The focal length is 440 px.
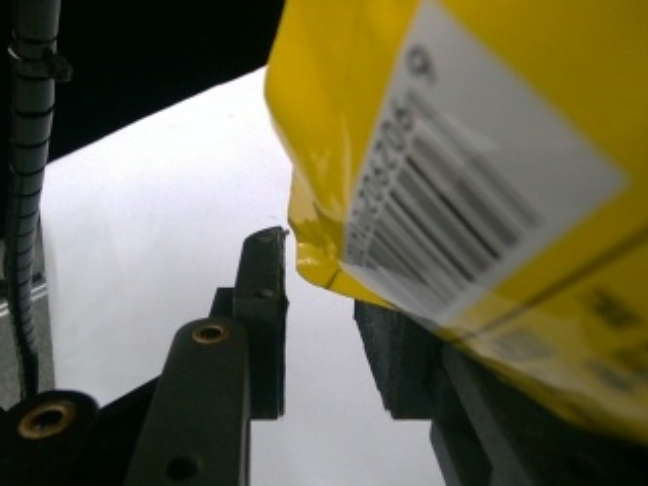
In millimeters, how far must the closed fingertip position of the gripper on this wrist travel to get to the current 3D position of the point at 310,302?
138

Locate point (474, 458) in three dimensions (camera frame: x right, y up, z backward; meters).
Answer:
(0.024, -0.034, -0.072)

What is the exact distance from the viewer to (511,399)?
0.211 feet

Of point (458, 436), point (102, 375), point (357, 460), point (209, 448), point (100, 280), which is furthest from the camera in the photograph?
point (100, 280)

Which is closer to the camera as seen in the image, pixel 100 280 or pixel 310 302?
pixel 310 302

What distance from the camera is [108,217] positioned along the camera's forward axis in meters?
0.321

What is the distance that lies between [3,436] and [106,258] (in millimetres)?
269

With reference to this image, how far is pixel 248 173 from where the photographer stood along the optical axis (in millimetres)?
323

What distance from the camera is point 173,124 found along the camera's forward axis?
0.377 meters

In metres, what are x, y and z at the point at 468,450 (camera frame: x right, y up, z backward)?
(0.023, -0.034, -0.073)

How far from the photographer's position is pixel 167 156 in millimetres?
352

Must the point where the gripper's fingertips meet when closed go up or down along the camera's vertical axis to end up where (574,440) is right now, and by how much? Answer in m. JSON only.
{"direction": "down", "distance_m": 0.019}

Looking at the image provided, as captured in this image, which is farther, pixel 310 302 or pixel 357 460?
pixel 310 302

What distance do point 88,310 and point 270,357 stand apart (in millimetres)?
240

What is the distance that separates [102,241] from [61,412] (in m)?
0.280

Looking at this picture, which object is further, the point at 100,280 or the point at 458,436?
the point at 100,280

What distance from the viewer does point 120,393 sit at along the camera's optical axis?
9.18 inches

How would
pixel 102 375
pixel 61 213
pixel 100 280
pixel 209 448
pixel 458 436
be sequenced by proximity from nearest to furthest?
pixel 209 448
pixel 458 436
pixel 102 375
pixel 100 280
pixel 61 213

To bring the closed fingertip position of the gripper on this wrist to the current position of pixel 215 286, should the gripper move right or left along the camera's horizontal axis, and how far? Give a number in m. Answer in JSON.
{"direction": "left", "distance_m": 0.066}

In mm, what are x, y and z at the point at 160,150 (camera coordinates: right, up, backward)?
(-137, 77, -358)

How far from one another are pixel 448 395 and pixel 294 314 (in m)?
0.173

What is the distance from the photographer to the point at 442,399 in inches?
3.10

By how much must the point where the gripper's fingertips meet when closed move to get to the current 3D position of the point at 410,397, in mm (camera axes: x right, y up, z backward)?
(17, -23, 28)

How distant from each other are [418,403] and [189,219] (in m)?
0.251

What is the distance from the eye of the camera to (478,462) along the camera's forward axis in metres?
0.071

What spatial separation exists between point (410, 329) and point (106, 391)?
0.710 feet

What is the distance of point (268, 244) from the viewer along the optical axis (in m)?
0.105
